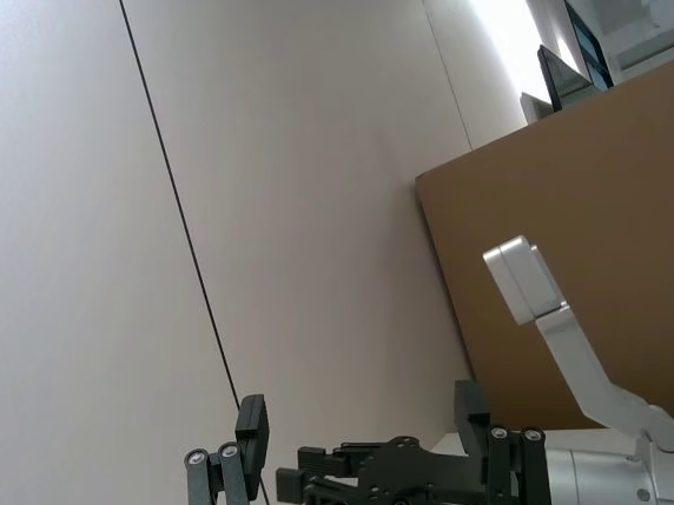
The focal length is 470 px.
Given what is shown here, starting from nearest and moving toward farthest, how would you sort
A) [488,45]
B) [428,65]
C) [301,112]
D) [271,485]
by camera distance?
1. [271,485]
2. [301,112]
3. [428,65]
4. [488,45]

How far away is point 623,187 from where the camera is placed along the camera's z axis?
0.763m

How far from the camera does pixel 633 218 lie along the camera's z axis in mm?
760

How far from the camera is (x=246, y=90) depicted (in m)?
0.727

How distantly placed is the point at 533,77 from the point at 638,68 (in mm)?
1141

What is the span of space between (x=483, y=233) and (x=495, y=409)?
14.51 inches

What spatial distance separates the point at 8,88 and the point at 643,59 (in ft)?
10.355

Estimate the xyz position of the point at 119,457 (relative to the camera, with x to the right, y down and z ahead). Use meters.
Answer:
(-0.220, 0.208, 0.469)

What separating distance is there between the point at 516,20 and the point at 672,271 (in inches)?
67.13

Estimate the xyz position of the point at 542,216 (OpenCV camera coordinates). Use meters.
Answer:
(0.381, -0.068, 0.854)

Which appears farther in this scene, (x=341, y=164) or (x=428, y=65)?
(x=428, y=65)

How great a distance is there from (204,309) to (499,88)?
1431mm

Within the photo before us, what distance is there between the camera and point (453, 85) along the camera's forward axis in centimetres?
132.8

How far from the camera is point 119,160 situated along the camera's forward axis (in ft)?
1.799

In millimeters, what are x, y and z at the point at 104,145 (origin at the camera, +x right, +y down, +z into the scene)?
(-271, -125, 540)

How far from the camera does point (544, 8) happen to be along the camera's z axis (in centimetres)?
250.3

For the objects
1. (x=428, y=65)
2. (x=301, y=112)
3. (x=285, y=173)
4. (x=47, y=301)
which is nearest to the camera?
(x=47, y=301)

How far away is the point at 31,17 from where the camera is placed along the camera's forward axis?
511 millimetres

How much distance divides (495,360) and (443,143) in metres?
0.562

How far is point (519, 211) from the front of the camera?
88.0cm

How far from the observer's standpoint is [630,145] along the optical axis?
748mm

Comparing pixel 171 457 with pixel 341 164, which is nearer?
pixel 171 457

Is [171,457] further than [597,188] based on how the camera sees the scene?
No
